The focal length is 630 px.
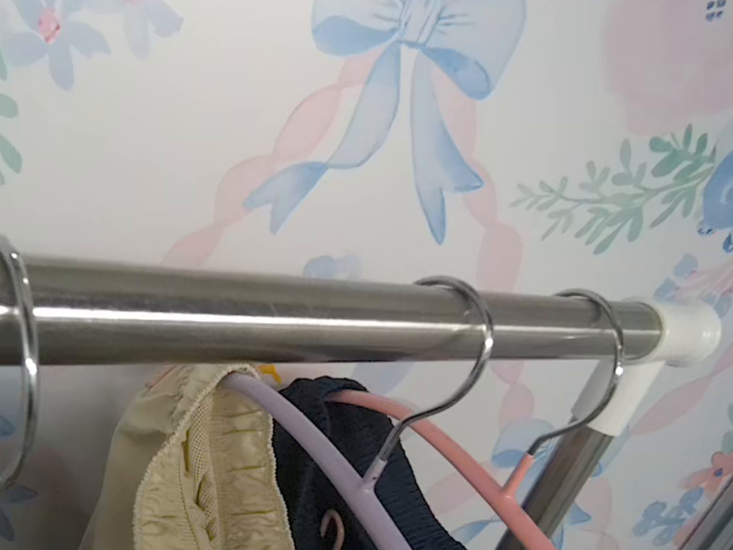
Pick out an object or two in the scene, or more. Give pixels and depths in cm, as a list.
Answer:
- cream waistband [204, 523]: 30.1 cm

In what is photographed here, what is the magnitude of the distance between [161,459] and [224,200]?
188 millimetres

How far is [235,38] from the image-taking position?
1.275ft

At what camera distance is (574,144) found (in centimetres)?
51.6

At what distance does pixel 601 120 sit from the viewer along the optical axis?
519 mm

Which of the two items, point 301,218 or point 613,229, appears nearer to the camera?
point 301,218

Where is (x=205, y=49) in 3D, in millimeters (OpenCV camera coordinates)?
(-97, -122, 382)

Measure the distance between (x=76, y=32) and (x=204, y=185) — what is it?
11.0cm

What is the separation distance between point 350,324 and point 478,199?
1.104 feet

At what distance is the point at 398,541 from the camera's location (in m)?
0.211

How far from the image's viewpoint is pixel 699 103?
54.8 centimetres

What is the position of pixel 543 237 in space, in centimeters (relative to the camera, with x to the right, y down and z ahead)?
(12.7, -2.1, 53.6)

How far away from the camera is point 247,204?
42.3 centimetres

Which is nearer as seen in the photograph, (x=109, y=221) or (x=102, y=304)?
(x=102, y=304)

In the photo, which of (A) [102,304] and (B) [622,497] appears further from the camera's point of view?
(B) [622,497]

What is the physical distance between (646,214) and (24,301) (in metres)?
0.533

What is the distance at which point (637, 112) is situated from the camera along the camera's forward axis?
0.529 metres

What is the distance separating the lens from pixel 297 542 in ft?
1.141
